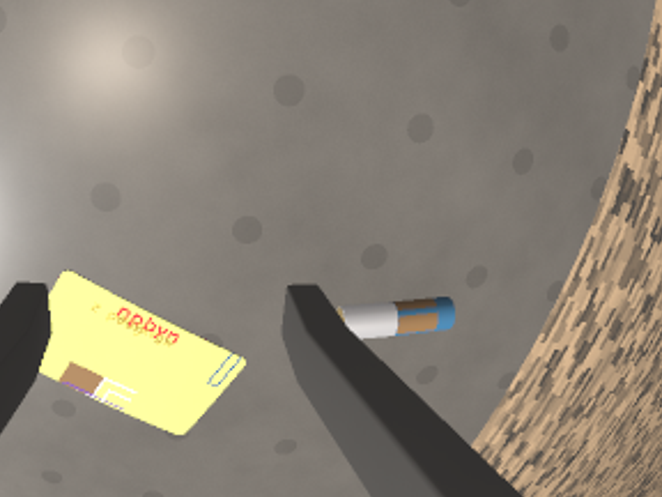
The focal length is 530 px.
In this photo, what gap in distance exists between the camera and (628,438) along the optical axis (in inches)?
62.93

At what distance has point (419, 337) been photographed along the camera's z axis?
240mm

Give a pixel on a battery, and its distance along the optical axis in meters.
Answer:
[398,316], 0.215 meters

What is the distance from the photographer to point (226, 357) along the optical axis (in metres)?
0.217

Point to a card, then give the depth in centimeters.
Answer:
(132, 357), 20.6 centimeters

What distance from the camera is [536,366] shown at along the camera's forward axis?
4.079 feet

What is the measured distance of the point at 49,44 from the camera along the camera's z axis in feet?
0.480

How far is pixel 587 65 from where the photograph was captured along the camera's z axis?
8.18 inches
